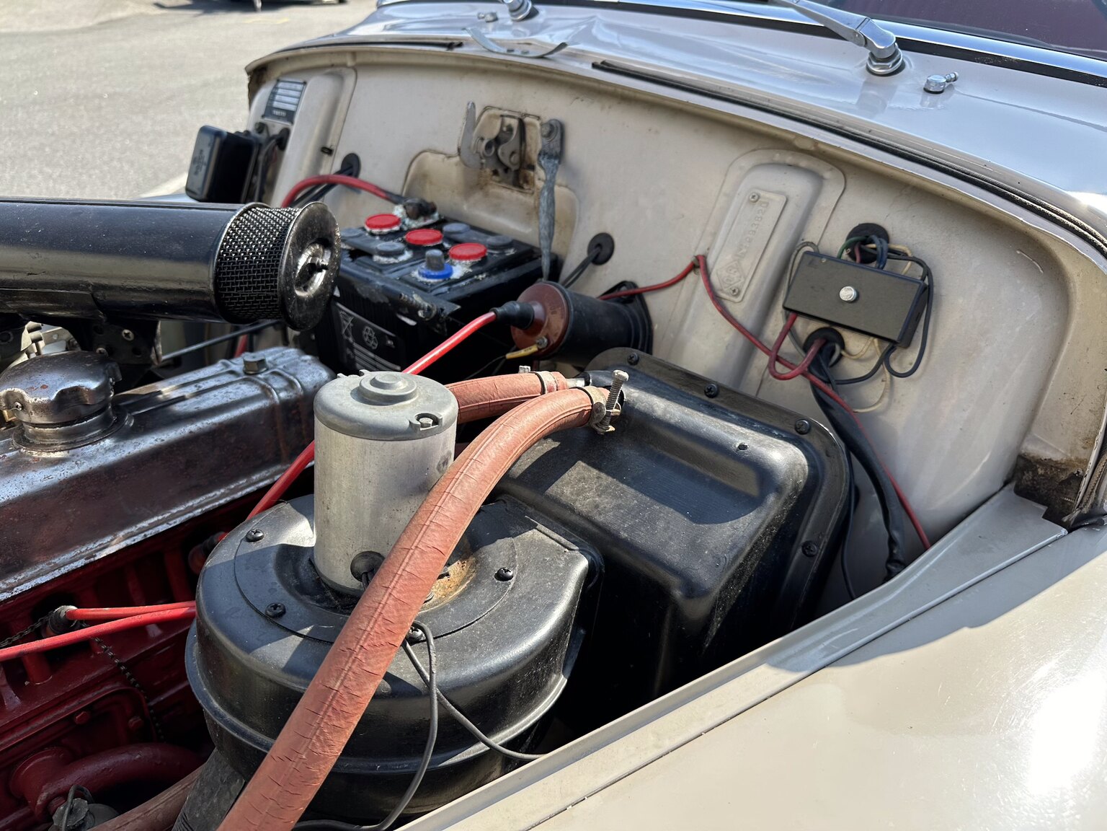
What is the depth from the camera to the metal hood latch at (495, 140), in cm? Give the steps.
Edge pixels: (469, 103), (529, 187)
Actual size across the view ≈ 11.0 cm
Size in the image = √((529 − 469)² + (187 − 103)²) = 103 px
Focal length ≈ 770 px
Depth = focal length × actual size ÷ size in the image = 770 × 11.0 ÷ 103 = 82.2 cm
